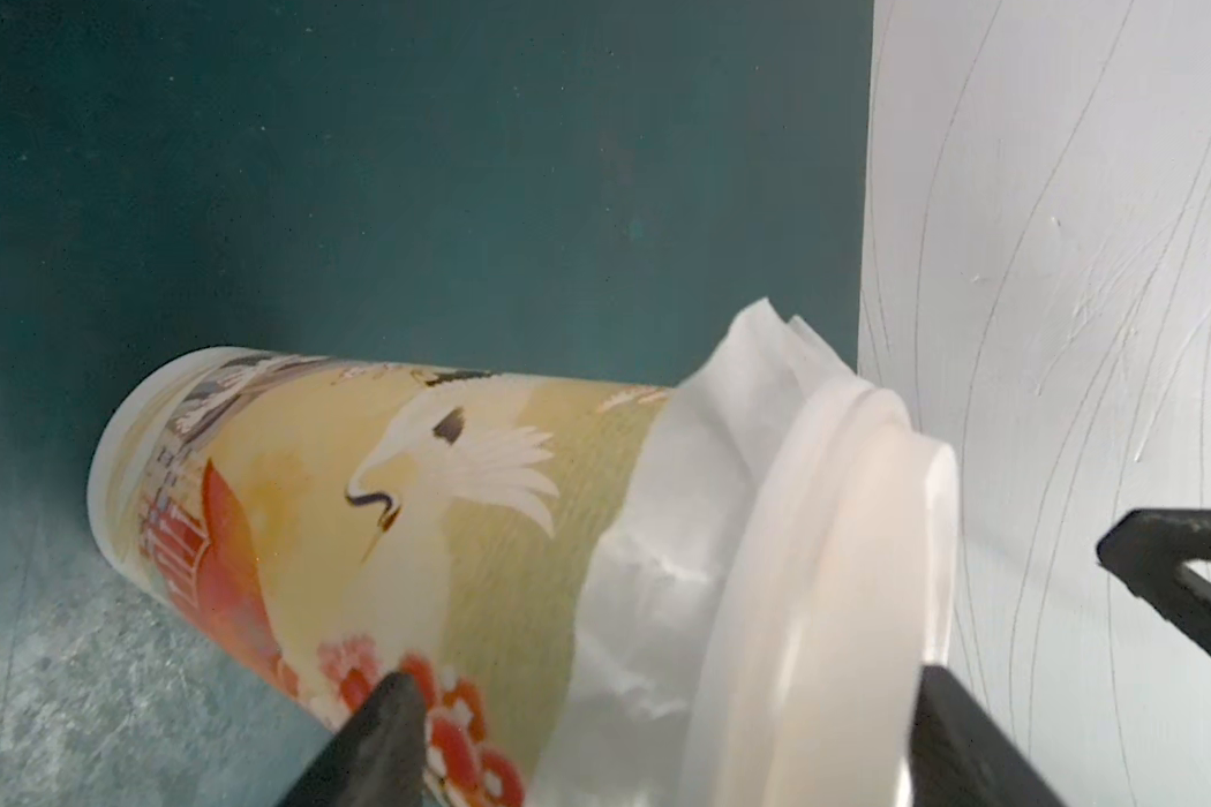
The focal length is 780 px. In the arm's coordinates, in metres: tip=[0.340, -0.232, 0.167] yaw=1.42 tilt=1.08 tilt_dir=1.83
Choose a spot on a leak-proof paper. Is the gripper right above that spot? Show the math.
Leak-proof paper: pixel (645, 572)
Going straight down, the gripper lands at: (664, 727)
Error right in the picture ≈ -0.002 m
Error up in the picture ≈ 0.020 m
Picture right, in the arm's axes = (cos(yaw), sin(yaw)) = (cos(1.42), sin(1.42)) = (0.150, 0.989)
Picture up, in the arm's axes = (-sin(yaw), cos(yaw)) = (-0.989, 0.150)
Move = error right * picture right + error up * picture up = -0.002 * (0.150, 0.989) + 0.020 * (-0.989, 0.150) = (-0.020, 0.001) m
New position = tip + move = (0.340, -0.232) + (-0.020, 0.001) = (0.320, -0.231) m
Length of the move = sqrt((-0.020)^2 + 0.001^2) = 0.02002 m
Lined up (within 0.02 m)? 0.02002 >= 0.02, so no
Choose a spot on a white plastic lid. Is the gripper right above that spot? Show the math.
White plastic lid: pixel (834, 572)
Going straight down, the gripper lands at: (664, 727)
Error right in the picture ≈ 0.007 m
Error up in the picture ≈ 0.020 m
Picture right, in the arm's axes = (cos(yaw), sin(yaw)) = (cos(1.42), sin(1.42)) = (0.150, 0.989)
Picture up, in the arm's axes = (-sin(yaw), cos(yaw)) = (-0.989, 0.150)
Move = error right * picture right + error up * picture up = 0.007 * (0.150, 0.989) + 0.020 * (-0.989, 0.150) = (-0.019, 0.010) m
New position = tip + move = (0.340, -0.232) + (-0.019, 0.010) = (0.321, -0.222) m
Length of the move = sqrt((-0.019)^2 + 0.010^2) = 0.021 m
Lined up (within 0.02 m)? 0.021 >= 0.02, so no
